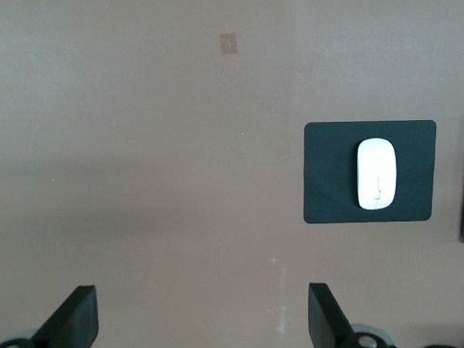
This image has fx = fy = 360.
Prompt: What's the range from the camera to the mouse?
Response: It's 54.3 cm away.

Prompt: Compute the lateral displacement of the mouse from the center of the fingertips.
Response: 23.6 cm right, roughly.

